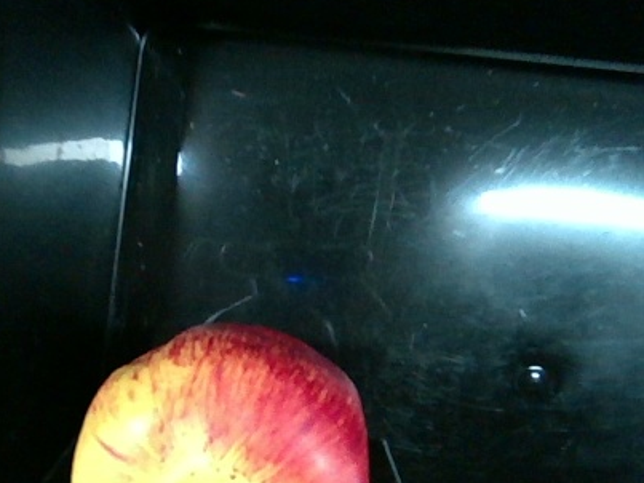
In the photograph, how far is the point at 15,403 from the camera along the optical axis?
15.4 cm

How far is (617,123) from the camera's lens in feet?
0.722

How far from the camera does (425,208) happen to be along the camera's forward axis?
0.217 m

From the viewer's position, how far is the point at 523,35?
8.07 inches

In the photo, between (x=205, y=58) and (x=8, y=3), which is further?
(x=205, y=58)

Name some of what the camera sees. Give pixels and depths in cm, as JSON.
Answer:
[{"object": "apple", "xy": [221, 482], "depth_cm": 11.6}, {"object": "wall", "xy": [24, 275], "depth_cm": 15.4}]

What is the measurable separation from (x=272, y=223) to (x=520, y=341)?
9.4 cm

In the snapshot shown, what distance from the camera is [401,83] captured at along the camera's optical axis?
0.219 m

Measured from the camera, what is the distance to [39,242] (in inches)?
6.29

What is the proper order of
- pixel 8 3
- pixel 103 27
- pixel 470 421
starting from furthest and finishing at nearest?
1. pixel 470 421
2. pixel 103 27
3. pixel 8 3

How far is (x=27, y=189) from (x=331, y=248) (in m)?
0.102

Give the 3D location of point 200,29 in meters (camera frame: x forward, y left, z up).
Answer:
(0.217, 0.043, 0.074)

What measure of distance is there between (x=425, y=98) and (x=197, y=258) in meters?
0.097

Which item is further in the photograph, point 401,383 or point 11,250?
point 401,383

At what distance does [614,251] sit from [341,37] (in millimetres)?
118

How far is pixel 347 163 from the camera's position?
217 millimetres

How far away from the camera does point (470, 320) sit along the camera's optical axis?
21.6 centimetres

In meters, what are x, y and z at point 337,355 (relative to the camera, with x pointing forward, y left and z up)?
(0.214, -0.005, -0.039)
